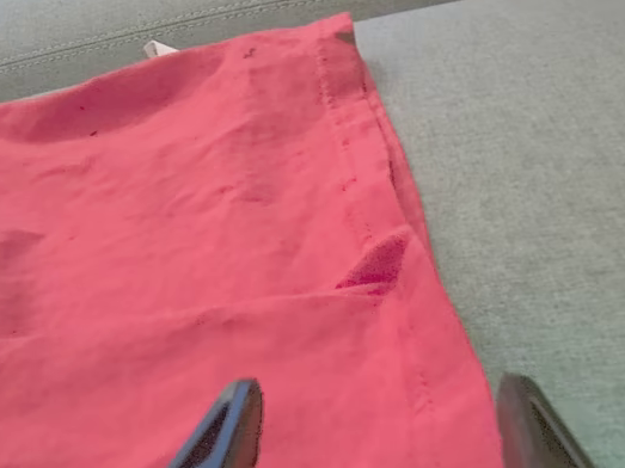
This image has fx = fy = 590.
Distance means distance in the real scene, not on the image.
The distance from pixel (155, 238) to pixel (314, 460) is 9.7 cm.
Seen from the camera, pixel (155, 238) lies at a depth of 18.7 cm.
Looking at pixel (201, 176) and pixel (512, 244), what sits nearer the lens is pixel (512, 244).
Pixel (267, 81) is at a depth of 23.2 cm.
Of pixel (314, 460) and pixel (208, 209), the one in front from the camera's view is pixel (314, 460).
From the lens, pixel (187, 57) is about 25.2 cm away.
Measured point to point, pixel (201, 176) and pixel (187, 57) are 7.1 cm apart.
